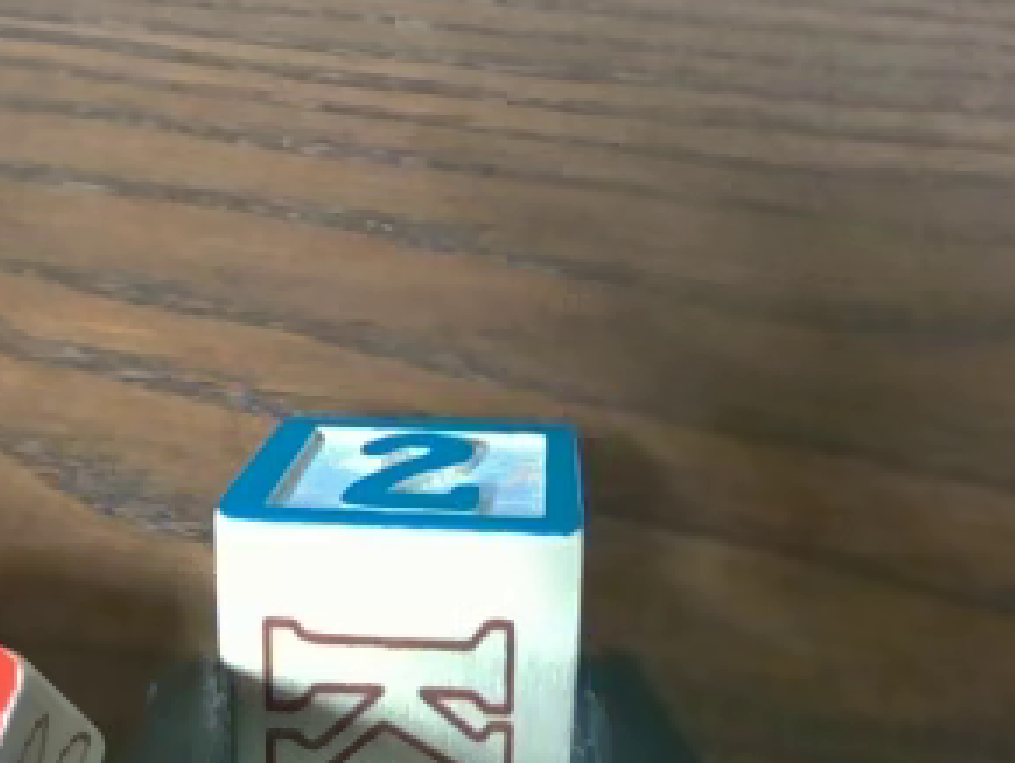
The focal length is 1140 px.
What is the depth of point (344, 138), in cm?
16.5
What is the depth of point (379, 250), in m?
0.15
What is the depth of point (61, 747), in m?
0.10
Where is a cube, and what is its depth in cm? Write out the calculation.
Location: (400, 519)
Edge pixels: (223, 635), (576, 652)
Apparent size = √((576 - 223)² + (652 - 635)²) = 353 px
True size ≈ 2.8 cm
Depth = focal length · true size / apparent size = 1140 · 2.8 / 353 = 9.0 cm
